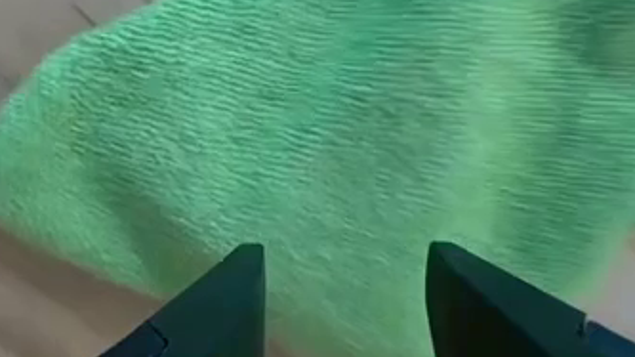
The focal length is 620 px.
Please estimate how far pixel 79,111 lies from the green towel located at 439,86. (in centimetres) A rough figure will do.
Just about 8 cm.
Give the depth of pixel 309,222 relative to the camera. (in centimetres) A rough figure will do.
That's 15 cm.
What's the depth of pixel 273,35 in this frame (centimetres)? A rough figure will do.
It's 14 cm away.
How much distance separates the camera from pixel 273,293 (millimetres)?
About 153 mm from the camera.
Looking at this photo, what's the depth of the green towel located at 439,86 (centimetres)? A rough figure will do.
14 cm.
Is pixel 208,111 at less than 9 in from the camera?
yes
